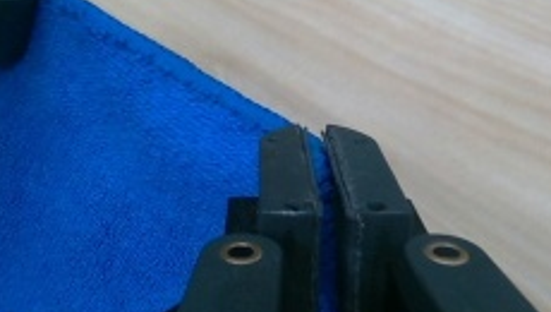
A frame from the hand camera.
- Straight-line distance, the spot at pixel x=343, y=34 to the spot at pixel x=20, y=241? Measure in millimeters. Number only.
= 182
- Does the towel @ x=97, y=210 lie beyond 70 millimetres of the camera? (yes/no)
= Yes.
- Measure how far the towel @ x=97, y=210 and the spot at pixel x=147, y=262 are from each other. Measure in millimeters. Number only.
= 19
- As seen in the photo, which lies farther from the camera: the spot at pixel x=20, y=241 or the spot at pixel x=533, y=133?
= spot at pixel x=533, y=133
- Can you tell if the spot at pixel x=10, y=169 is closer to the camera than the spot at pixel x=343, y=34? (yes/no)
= Yes.
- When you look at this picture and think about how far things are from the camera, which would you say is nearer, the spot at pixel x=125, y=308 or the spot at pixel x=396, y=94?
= spot at pixel x=125, y=308
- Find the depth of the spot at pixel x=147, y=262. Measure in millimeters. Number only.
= 113
